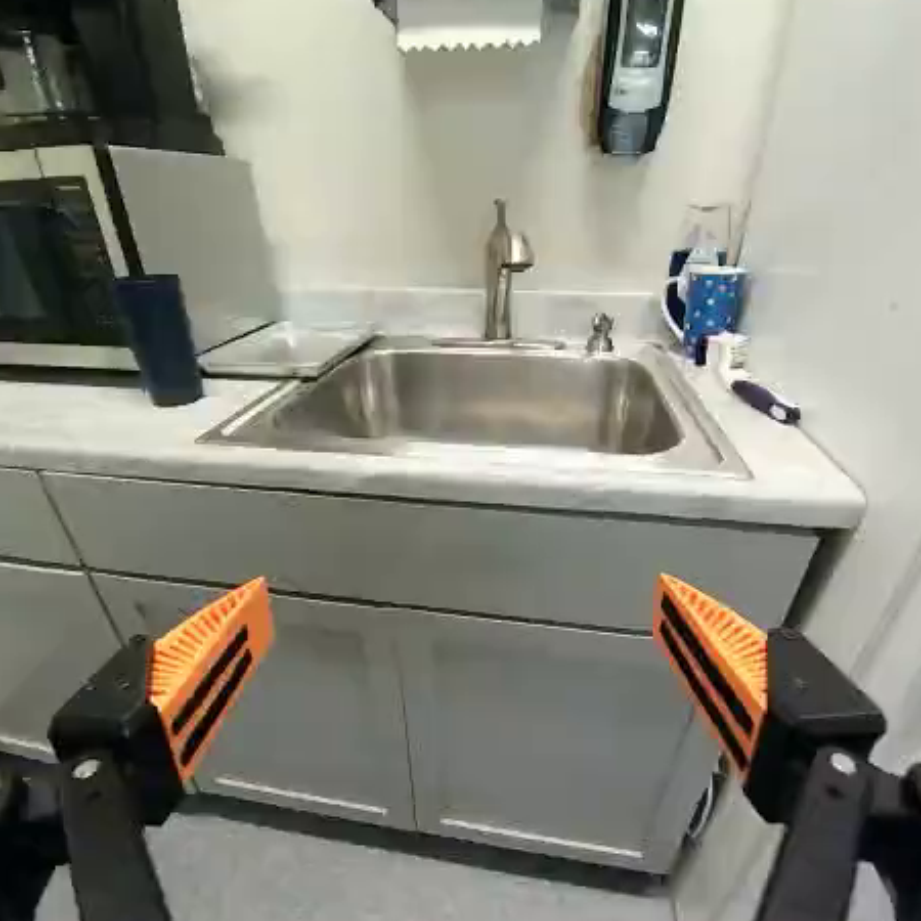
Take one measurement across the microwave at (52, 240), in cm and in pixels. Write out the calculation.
Real size ≈ 30.1 cm
Opposite edges: (46, 147), (62, 365)
Size in pixels = √((62 − 46)² + (365 − 147)²) = 219 px
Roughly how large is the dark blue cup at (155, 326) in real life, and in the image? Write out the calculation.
Real size ≈ 16.6 cm
Opposite edges: (144, 277), (174, 404)
Size in pixels = √((174 − 144)² + (404 − 277)²) = 130 px
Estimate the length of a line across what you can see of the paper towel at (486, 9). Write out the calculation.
Real size ≈ 20.1 cm
Opposite edges: (398, 14), (543, 7)
Size in pixels = √((543 − 398)² + (14 − 7)²) = 145 px
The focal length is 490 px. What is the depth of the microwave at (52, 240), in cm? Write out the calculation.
Distance = focal length × real size / size in pixels = 490 × 30.1 / 219 = 67.3 cm
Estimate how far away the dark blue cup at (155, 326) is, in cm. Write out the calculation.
Distance = focal length × real size / size in pixels = 490 × 16.6 / 130 = 62.6 cm
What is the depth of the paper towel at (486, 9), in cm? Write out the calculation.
Distance = focal length × real size / size in pixels = 490 × 20.1 / 145 = 67.9 cm
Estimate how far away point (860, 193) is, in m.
0.497
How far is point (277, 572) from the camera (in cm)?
62.1
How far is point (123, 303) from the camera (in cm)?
61.0
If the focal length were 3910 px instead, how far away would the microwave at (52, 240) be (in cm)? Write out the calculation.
Distance = focal length × real size / size in pixels = 3910 × 30.1 / 219 = 537.4 cm
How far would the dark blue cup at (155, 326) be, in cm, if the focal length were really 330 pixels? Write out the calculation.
Distance = focal length × real size / size in pixels = 330 × 16.6 / 130 = 42.1 cm
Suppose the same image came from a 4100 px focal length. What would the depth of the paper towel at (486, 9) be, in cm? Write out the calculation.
Distance = focal length × real size / size in pixels = 4100 × 20.1 / 145 = 568.3 cm
